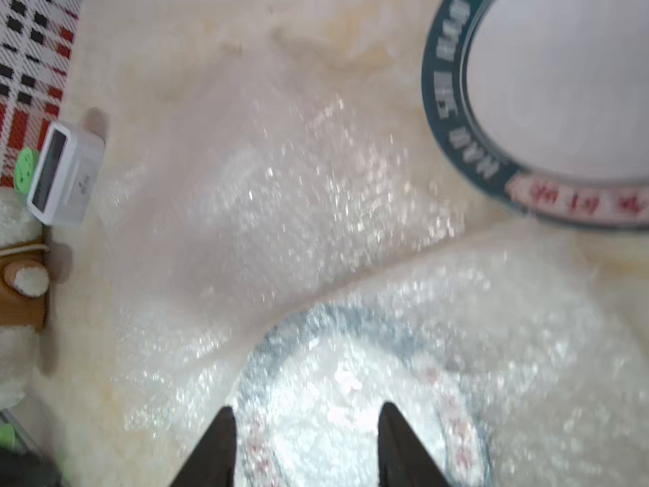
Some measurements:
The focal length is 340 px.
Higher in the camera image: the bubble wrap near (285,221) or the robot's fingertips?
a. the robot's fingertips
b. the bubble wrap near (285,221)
b. the bubble wrap near (285,221)
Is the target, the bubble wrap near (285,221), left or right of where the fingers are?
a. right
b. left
b. left
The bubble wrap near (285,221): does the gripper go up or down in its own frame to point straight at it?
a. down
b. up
a. down
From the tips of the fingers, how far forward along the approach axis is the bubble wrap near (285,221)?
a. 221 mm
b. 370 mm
a. 221 mm
